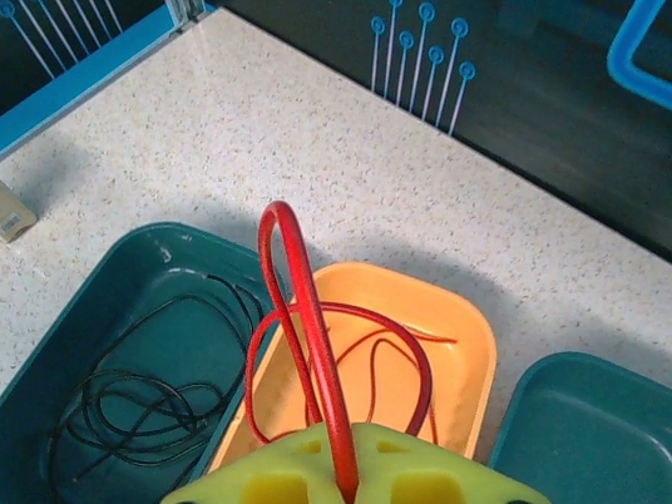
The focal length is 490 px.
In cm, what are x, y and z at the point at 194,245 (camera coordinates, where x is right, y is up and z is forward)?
(-12.5, 0.6, 43.7)

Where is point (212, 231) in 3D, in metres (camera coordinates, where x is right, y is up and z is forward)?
(-0.125, 0.021, 0.501)

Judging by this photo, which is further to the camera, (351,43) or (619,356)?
(351,43)

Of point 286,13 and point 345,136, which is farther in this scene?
point 286,13

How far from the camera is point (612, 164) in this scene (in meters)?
0.446

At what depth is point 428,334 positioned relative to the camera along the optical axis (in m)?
0.434

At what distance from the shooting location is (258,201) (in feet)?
1.698

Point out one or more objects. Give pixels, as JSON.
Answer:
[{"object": "pinched cable", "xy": [315, 342]}]

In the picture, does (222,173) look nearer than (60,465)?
No

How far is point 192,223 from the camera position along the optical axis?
0.506 m

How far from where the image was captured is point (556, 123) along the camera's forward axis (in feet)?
1.496

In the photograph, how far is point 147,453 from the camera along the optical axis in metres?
0.396

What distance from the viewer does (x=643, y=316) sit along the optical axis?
442 mm

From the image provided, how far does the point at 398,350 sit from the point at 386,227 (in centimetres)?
13.0

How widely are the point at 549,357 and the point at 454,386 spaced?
0.281 feet

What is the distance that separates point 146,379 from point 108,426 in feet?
0.155

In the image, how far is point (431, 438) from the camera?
1.293ft

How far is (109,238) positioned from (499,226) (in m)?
0.395
